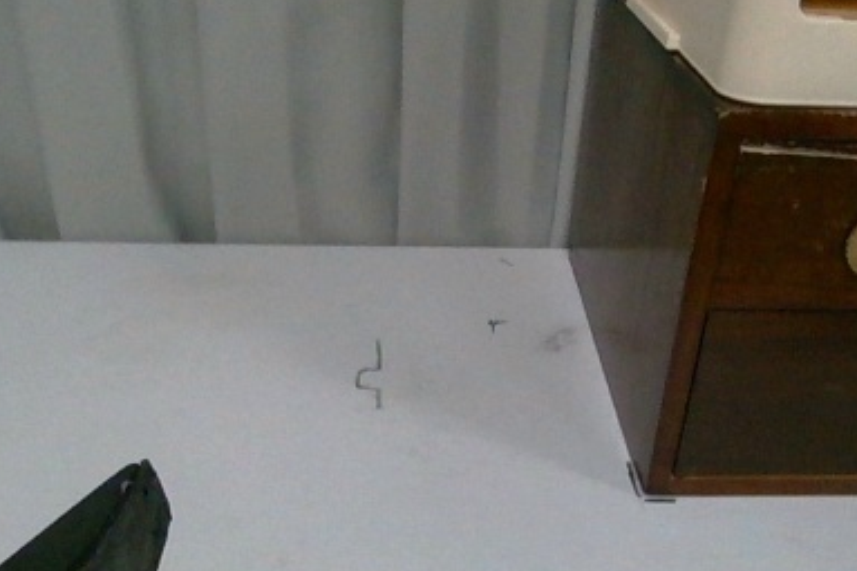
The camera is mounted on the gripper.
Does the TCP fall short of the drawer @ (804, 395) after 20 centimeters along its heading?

yep

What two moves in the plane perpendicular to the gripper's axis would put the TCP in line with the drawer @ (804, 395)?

Shift 17.3 centimeters right and 19.1 centimeters down.

